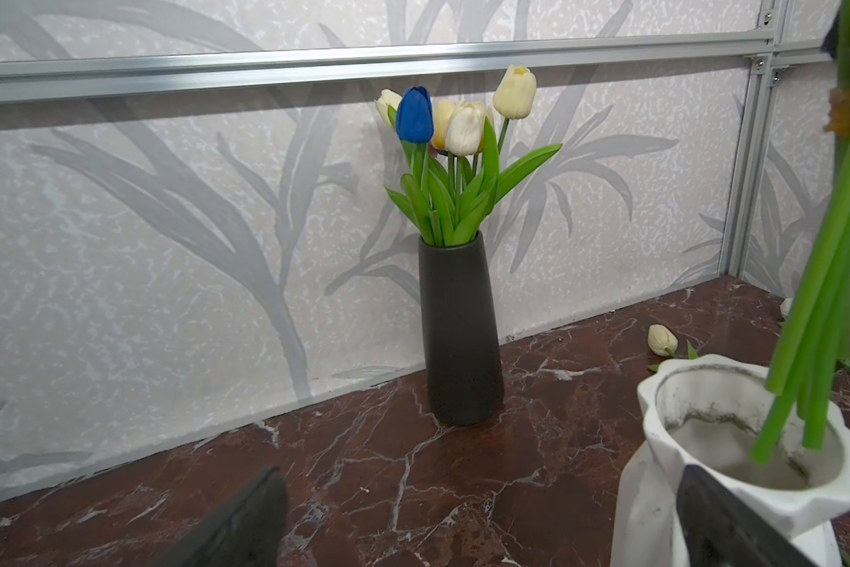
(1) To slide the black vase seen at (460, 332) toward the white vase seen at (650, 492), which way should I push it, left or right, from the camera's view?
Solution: right
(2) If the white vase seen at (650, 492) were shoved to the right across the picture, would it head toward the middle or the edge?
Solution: the edge
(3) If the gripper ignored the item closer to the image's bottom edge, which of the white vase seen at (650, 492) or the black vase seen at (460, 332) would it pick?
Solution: the black vase
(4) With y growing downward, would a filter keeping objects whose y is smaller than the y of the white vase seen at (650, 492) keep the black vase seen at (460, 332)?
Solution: yes
